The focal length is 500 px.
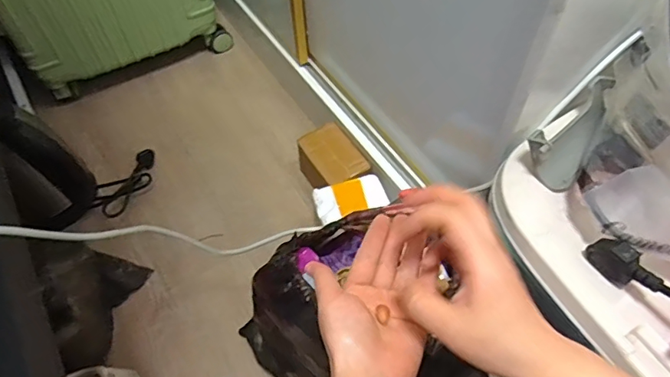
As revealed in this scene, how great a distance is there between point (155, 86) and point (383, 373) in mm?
947

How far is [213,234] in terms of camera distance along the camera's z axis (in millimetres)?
892

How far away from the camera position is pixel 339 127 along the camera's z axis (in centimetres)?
89.1

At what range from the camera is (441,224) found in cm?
31.1

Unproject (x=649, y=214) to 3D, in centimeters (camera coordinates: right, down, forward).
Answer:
(24.4, 2.1, 38.5)

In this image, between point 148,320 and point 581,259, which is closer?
point 581,259

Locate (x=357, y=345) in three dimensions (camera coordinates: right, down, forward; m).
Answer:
(0.015, 0.106, 0.333)

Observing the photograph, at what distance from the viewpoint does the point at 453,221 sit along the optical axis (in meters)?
0.311

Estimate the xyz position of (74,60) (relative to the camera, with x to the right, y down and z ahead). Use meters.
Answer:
(-0.524, -0.259, 0.998)

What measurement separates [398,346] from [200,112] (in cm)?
83.2

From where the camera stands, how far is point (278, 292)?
0.550 meters

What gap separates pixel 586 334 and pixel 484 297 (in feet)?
0.502

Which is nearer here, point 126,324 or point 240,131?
point 126,324

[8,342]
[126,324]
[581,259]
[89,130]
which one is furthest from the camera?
[89,130]

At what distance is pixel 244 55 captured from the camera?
1.137 meters

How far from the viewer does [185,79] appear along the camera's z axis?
110.6 cm

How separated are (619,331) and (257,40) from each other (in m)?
0.982

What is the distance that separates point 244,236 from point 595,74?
629 mm

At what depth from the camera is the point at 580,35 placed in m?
0.463

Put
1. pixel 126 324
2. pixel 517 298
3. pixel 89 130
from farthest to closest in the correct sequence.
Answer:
pixel 89 130, pixel 126 324, pixel 517 298

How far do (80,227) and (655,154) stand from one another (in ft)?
2.670

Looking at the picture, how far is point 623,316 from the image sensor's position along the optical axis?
38.7cm

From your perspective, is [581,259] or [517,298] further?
[581,259]
